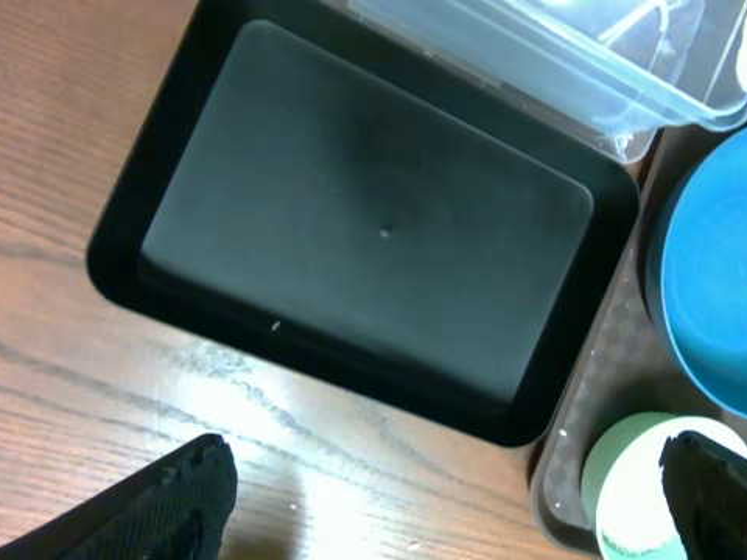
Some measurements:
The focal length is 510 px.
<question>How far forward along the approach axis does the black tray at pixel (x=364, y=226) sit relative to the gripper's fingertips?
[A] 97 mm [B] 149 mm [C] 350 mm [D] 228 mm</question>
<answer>D</answer>
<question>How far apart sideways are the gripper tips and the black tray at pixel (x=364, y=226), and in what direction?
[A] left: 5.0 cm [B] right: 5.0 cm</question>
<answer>A</answer>
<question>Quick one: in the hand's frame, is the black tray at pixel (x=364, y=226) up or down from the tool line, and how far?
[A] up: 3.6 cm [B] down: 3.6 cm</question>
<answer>B</answer>
